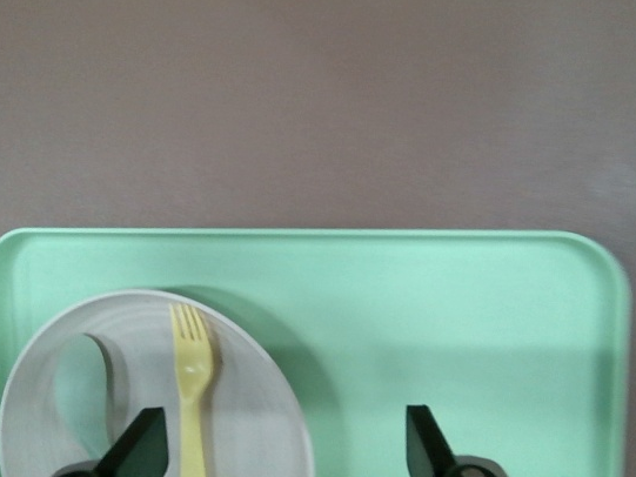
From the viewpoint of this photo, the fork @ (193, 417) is 0.27 m away.
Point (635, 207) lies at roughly 0.23 m from the camera.
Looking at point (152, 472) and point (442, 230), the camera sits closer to point (152, 472).
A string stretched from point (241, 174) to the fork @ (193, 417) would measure 0.15 m.
